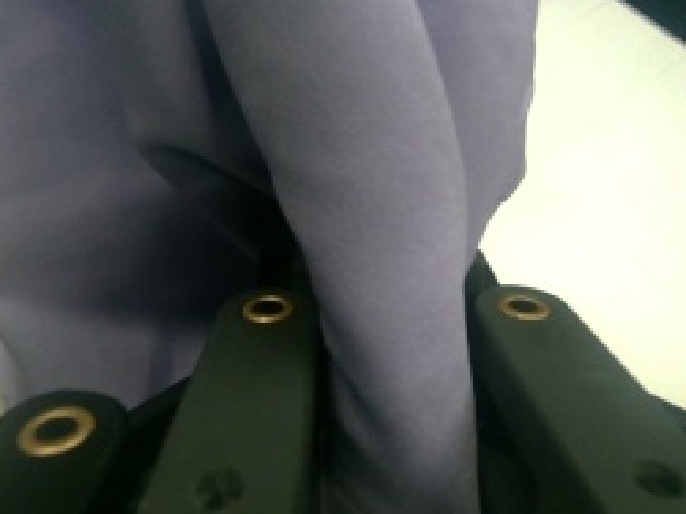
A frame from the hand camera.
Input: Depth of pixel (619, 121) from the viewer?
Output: I'd say 53.0 cm.
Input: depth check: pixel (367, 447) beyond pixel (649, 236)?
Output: no
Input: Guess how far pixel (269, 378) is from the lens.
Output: Looks like 6.7 cm.
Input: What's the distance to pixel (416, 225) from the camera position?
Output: Depth: 7.0 cm.
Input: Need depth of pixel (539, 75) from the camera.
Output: Estimated at 55.3 cm.
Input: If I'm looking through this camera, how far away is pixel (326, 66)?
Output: 6.6 cm or so.
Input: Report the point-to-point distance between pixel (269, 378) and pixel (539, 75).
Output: Roughly 55.3 cm.
